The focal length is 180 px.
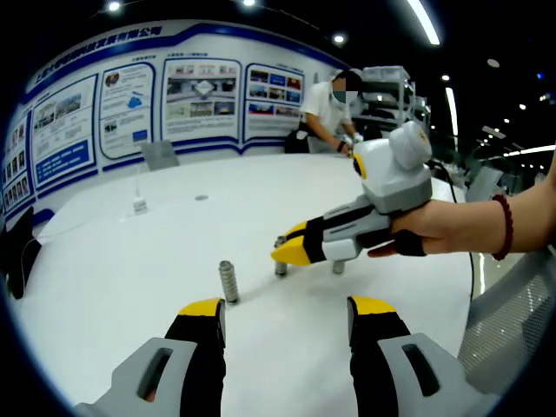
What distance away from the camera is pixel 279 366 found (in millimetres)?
123

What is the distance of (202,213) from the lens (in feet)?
1.264

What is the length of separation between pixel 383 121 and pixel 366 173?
2.325 metres

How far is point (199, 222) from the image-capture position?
0.347m

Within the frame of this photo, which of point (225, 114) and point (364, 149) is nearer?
point (364, 149)

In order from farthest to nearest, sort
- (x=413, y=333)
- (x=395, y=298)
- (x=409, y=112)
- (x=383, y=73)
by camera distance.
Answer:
1. (x=409, y=112)
2. (x=383, y=73)
3. (x=395, y=298)
4. (x=413, y=333)

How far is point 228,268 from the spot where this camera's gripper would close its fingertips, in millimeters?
75

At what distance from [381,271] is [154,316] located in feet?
1.021

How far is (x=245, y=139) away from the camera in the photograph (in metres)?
2.220

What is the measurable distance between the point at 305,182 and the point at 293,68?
8.183ft

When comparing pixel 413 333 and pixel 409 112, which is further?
pixel 409 112

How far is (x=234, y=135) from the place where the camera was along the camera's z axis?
2.119 metres

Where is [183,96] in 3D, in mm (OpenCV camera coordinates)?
(-1091, -1284, 1517)

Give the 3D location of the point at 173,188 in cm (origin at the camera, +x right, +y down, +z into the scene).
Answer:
(-36.4, -8.1, 53.3)

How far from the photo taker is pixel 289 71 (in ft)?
6.856

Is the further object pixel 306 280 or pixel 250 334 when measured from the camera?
pixel 306 280

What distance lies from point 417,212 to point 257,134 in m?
2.434

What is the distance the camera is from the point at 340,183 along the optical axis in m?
0.661

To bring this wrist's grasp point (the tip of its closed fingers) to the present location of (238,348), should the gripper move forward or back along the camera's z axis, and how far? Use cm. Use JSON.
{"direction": "forward", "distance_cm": 2.0}

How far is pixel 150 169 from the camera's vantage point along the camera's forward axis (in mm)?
1011

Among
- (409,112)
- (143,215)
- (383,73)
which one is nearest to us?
(143,215)

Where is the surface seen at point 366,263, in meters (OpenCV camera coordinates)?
(0.129, 0.078, 0.257)

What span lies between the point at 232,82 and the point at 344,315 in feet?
7.923

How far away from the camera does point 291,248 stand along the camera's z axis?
186 mm

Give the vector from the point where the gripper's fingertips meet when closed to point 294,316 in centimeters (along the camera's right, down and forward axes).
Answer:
(1.0, 5.3, 6.1)

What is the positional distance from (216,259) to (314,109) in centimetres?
136.0

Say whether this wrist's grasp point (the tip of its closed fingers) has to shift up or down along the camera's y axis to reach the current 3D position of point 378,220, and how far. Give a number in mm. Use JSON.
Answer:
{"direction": "up", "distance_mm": 52}
